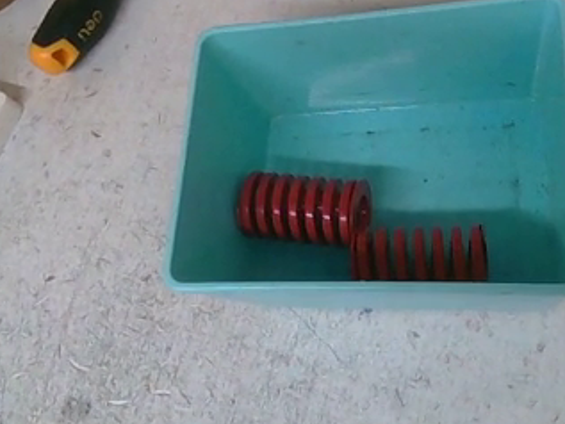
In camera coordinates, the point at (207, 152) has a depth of 281 mm.
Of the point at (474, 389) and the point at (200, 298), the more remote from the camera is the point at (200, 298).
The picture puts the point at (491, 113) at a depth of 304 mm.
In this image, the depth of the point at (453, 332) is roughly 285 mm.
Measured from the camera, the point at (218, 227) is 286 mm away.
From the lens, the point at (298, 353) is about 302 mm away.
